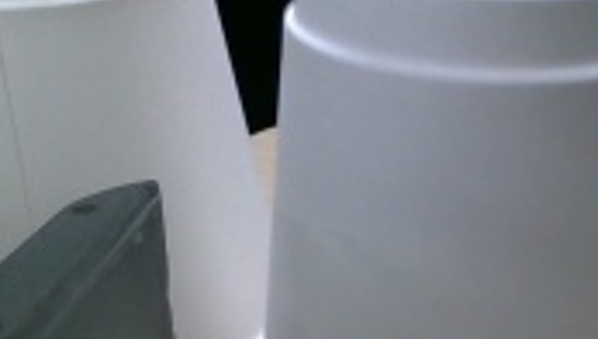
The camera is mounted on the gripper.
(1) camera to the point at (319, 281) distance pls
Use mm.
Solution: 120 millimeters.
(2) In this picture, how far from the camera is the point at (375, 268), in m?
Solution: 0.111 meters.
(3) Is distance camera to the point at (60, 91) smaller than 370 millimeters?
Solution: Yep.
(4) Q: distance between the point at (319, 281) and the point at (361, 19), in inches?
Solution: 1.7 inches.
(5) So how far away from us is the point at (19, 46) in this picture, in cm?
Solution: 16.9 centimeters.
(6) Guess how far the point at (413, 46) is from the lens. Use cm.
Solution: 9.9 centimeters.
